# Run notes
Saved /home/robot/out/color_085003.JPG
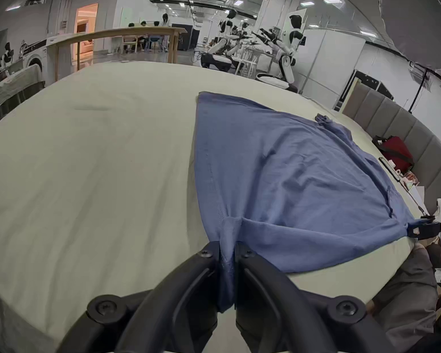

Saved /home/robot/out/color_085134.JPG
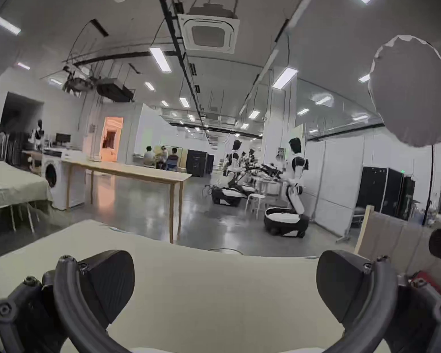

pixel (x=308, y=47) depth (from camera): 358 cm
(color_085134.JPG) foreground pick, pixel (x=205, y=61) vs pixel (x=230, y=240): pixel (x=230, y=240)
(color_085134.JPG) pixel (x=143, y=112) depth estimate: 619 cm
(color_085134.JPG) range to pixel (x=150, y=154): 577 cm
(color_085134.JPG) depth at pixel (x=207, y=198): 438 cm
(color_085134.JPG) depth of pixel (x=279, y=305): 48 cm
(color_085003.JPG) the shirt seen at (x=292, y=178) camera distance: 22 cm
